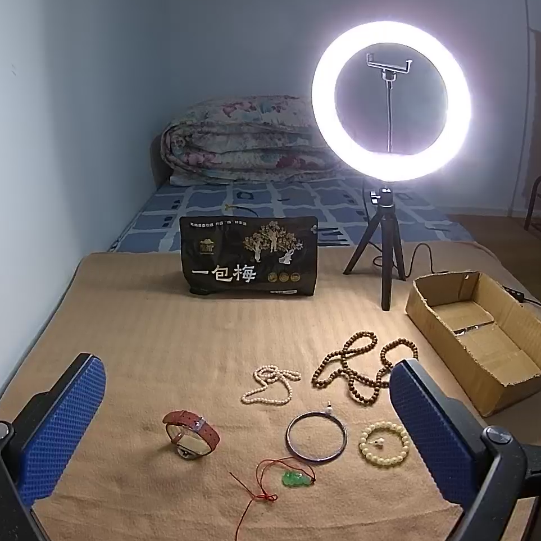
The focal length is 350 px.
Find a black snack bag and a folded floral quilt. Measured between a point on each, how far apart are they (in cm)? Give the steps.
Black snack bag: pixel (250, 255), depth: about 59.7 cm
Folded floral quilt: pixel (242, 139), depth: about 124.8 cm
Difference across the image: about 44.6 cm
Depth difference = 124.8 - 59.7 = 65.1 cm
Distance = sqrt(difference across the image^2 + depth difference^2) = sqrt(44.6^2 + 65.1^2) = 78.9 cm
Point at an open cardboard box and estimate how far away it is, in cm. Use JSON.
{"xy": [484, 339], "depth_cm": 45.9}
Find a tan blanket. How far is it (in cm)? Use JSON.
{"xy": [159, 524], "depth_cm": 26.2}
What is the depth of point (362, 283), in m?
0.647
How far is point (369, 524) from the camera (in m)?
0.248
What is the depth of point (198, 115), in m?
1.199
